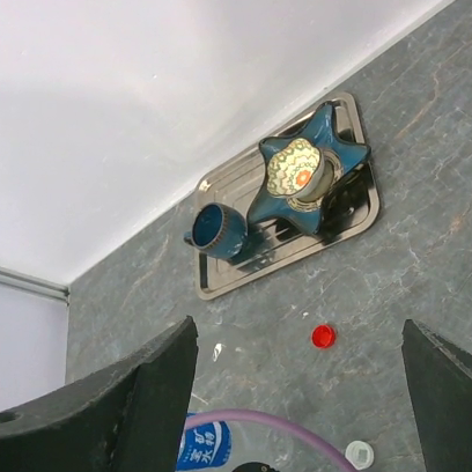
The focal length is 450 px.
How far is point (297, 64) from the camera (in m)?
0.730
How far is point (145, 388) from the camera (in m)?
0.100
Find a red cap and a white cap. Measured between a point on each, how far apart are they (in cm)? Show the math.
Red cap: pixel (323, 336), depth ≈ 59.1 cm
White cap: pixel (359, 451), depth ≈ 51.6 cm
Difference in the image plane ≈ 12.8 cm
Depth difference = 59.1 − 51.6 = 7.5 cm
Distance = √(difference in the image plane² + depth difference²) = √(12.8² + 7.5²) = 14.8 cm
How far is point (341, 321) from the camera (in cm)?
59.0
